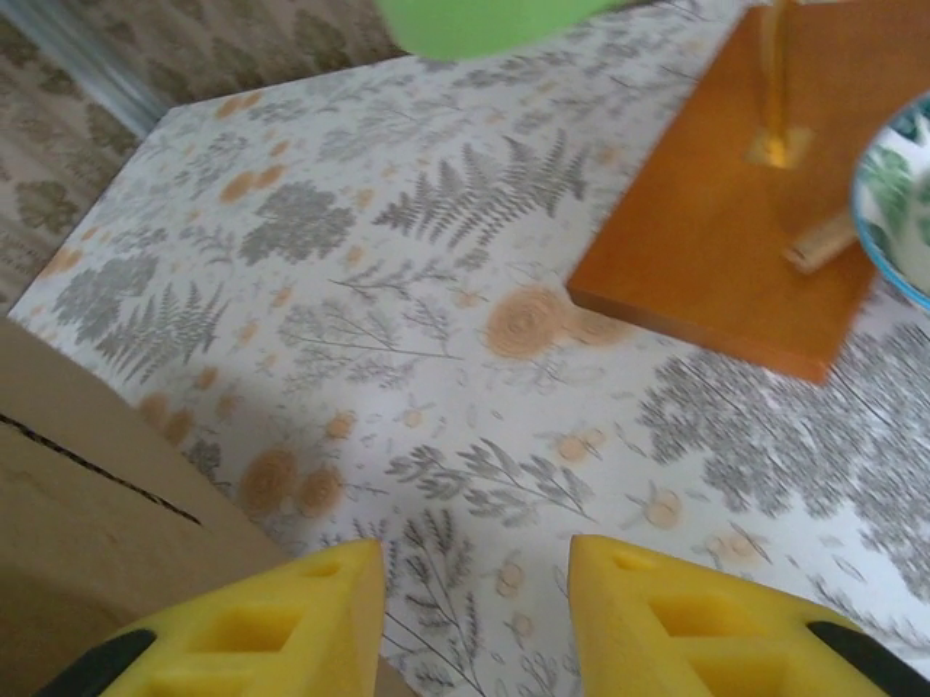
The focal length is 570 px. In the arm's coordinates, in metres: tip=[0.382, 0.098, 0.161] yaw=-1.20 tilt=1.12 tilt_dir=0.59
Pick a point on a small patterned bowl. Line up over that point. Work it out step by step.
Small patterned bowl: pixel (892, 170)
Going straight down, the gripper lands at: (643, 666)
Error right in the image ≈ 0.129 m
Error up in the image ≈ 0.146 m
Image right, in the arm's axes = (cos(yaw), sin(yaw)) = (cos(-1.20), sin(-1.20)) = (0.362, -0.932)
Image up, in the arm's axes = (-sin(yaw), cos(yaw)) = (0.932, 0.362)
Move = error right × image right + error up × image up = 0.129 × (0.362, -0.932) + 0.146 × (0.932, 0.362) = (0.183, -0.067) m
Goal = tip + move = (0.382, 0.098) + (0.183, -0.067) = (0.565, 0.031) m
Distance to move = √(0.183² + (-0.067)²) = 0.195 m
Lined up before moving (within 0.02 m)? 0.195 ≥ 0.02, so no
